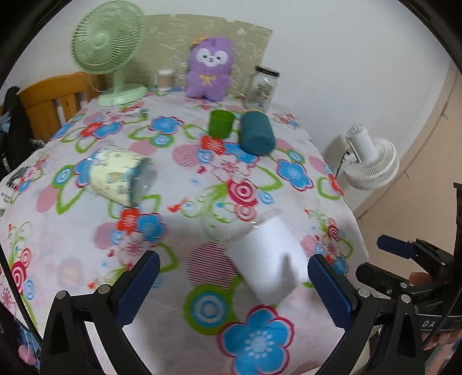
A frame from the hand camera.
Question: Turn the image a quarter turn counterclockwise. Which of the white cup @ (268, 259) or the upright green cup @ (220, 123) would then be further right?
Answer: the white cup

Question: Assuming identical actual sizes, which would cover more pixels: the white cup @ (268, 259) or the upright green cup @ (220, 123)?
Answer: the white cup

